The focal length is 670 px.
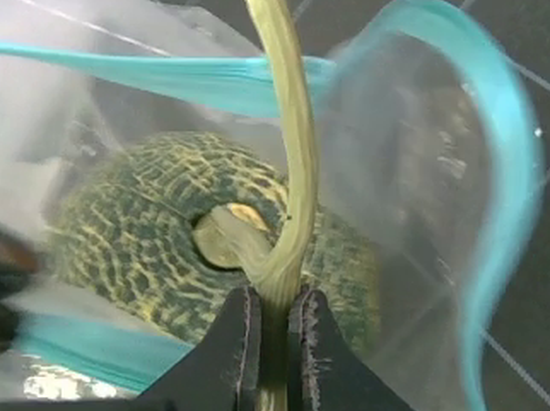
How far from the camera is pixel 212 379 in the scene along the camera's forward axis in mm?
90

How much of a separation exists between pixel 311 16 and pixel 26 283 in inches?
14.49

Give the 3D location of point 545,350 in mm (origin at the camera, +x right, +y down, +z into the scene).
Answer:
(119, 64, 289)

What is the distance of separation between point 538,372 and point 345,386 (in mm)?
232

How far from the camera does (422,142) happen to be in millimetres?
321

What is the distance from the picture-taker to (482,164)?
12.20 inches

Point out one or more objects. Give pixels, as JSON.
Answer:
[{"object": "melon", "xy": [152, 246]}, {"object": "teal zipper", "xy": [501, 183]}]

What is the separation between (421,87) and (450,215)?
66 millimetres

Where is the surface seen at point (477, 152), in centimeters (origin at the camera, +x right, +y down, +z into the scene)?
(9.5, -2.5, 31.2)

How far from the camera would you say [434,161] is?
316 mm

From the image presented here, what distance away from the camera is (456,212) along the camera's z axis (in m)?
0.31

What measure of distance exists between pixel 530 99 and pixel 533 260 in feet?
0.26

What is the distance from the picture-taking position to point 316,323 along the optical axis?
116mm

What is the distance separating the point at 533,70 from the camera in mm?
330

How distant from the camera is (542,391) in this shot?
284mm
